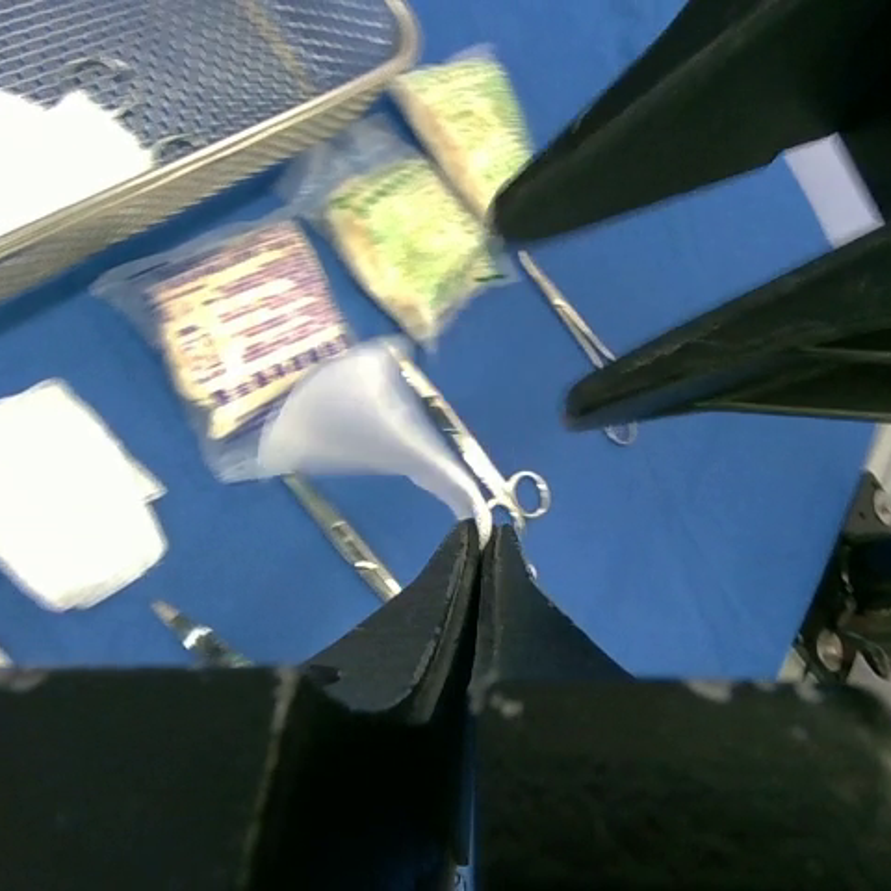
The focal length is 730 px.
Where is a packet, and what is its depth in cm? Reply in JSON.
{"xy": [234, 307], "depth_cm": 31.4}
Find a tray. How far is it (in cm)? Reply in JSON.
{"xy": [234, 84], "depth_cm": 36.4}
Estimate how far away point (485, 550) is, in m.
0.13
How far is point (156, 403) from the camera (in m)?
0.31
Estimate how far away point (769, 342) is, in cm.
10.5
